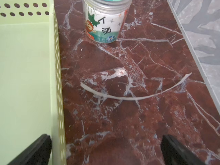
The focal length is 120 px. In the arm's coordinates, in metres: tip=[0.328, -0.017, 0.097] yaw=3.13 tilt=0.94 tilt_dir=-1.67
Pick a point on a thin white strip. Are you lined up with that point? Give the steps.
Thin white strip: at (134, 99)
Where the gripper would land, going straight down: (100, 137)
Error right in the image ≈ 0.058 m
Error up in the image ≈ 0.057 m
Image right, in the arm's axes = (cos(yaw), sin(yaw)) = (cos(3.13), sin(3.13)) = (-1.000, 0.012)
Image up, in the arm's axes = (-sin(yaw), cos(yaw)) = (-0.012, -1.000)
Move = error right * image right + error up * image up = 0.058 * (-1.000, 0.012) + 0.057 * (-0.012, -1.000) = (-0.059, -0.056) m
New position = tip + move = (0.328, -0.017) + (-0.059, -0.056) = (0.269, -0.073) m
Distance to move = sqrt((-0.059)^2 + (-0.056)^2) = 0.081 m
Lined up (within 0.02 m)? 0.081 >= 0.02, so no
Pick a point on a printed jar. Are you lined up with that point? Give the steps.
Printed jar: at (106, 9)
Where the gripper would land, going straight down: (100, 137)
Error right in the image ≈ 0.000 m
Error up in the image ≈ 0.160 m
Image right, in the arm's axes = (cos(yaw), sin(yaw)) = (cos(3.13), sin(3.13)) = (-1.000, 0.012)
Image up, in the arm's axes = (-sin(yaw), cos(yaw)) = (-0.012, -1.000)
Move = error right * image right + error up * image up = 0.000 * (-1.000, 0.012) + 0.160 * (-0.012, -1.000) = (-0.002, -0.160) m
New position = tip + move = (0.328, -0.017) + (-0.002, -0.160) = (0.326, -0.177) m
Distance to move = sqrt((-0.002)^2 + (-0.160)^2) = 0.160 m
Lined up (within 0.02 m)? 0.160 >= 0.02, so no
